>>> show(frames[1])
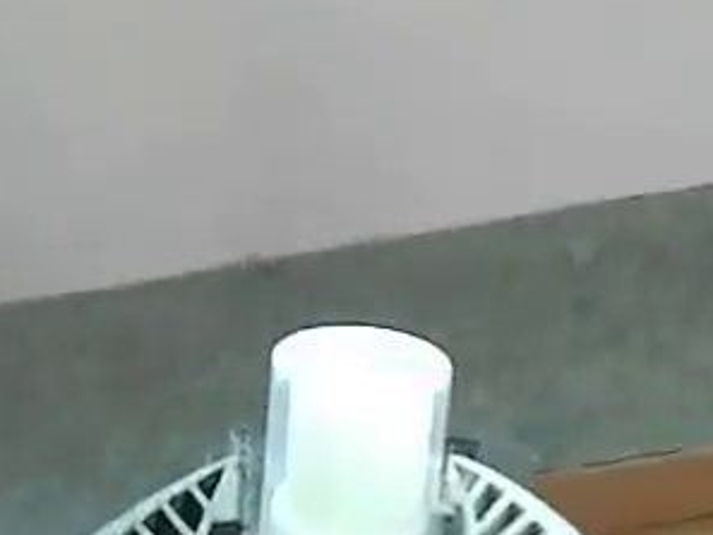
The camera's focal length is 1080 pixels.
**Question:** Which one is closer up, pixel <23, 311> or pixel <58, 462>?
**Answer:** pixel <58, 462>

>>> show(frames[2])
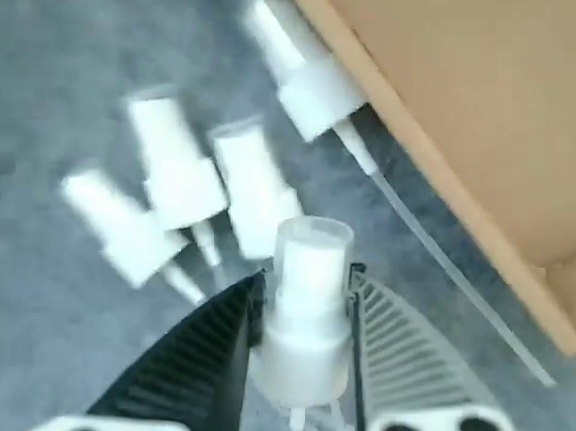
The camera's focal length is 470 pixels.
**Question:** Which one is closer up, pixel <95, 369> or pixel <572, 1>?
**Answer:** pixel <572, 1>

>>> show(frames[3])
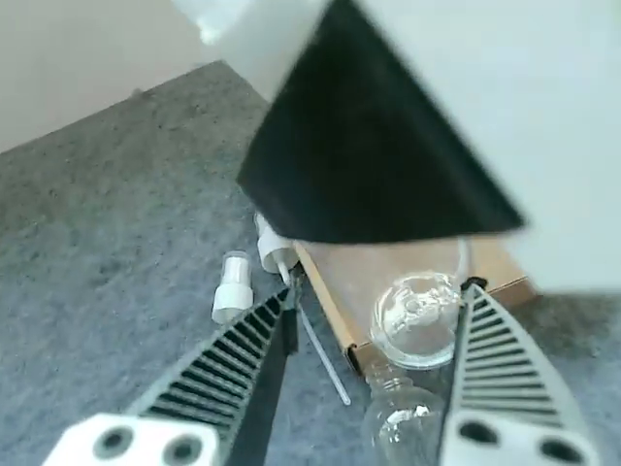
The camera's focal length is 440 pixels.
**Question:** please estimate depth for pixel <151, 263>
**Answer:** ~0.297 metres

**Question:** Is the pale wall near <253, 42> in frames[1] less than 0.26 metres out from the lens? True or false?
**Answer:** false

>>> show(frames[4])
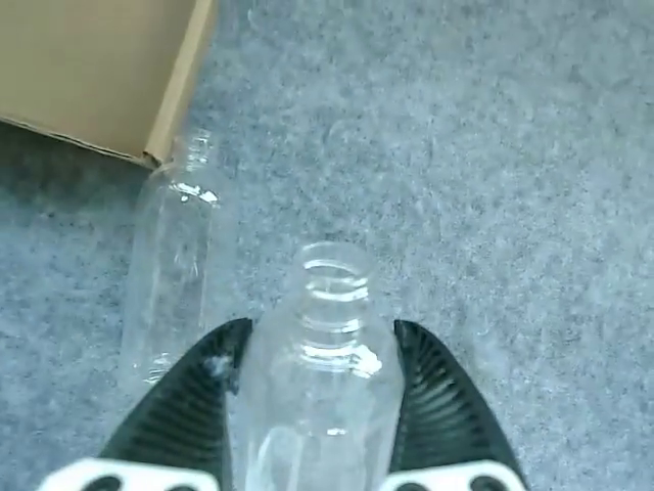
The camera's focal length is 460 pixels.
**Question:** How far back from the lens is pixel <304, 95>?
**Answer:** ~0.230 metres

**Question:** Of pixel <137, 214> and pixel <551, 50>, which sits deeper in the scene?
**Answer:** pixel <551, 50>

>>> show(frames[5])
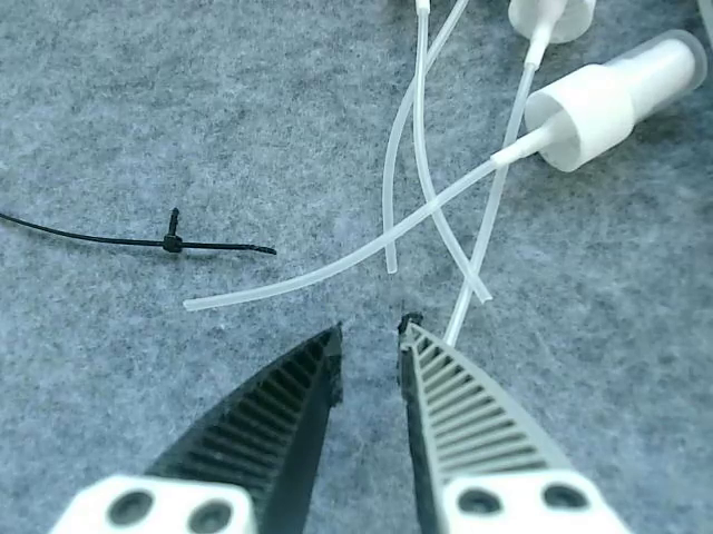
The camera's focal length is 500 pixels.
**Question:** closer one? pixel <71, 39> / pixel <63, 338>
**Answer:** pixel <63, 338>

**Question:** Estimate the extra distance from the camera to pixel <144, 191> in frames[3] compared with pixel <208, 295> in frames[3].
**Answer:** ~0.071 metres

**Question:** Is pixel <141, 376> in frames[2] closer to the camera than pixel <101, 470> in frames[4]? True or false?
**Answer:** false

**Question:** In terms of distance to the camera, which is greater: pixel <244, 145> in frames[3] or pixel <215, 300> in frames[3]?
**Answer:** pixel <244, 145> in frames[3]

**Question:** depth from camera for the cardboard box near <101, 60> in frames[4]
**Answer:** ~0.207 metres

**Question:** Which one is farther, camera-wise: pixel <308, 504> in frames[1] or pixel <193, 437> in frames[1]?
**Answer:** pixel <193, 437> in frames[1]

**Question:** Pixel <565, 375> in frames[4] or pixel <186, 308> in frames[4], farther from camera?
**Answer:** pixel <565, 375> in frames[4]

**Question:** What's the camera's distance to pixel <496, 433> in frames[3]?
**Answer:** ~0.076 metres

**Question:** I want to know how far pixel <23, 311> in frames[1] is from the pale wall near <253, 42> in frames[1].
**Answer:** ~0.193 metres

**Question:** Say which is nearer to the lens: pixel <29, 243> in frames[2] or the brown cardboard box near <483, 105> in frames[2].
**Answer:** the brown cardboard box near <483, 105> in frames[2]

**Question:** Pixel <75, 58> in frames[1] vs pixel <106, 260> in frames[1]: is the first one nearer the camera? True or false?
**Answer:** true

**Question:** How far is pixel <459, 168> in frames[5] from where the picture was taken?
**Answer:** ~0.149 metres

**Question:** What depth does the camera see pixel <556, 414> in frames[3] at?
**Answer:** ~0.079 metres

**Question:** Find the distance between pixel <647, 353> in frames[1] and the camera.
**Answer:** ~0.491 metres

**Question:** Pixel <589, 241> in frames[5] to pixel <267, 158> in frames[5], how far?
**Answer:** ~0.099 metres

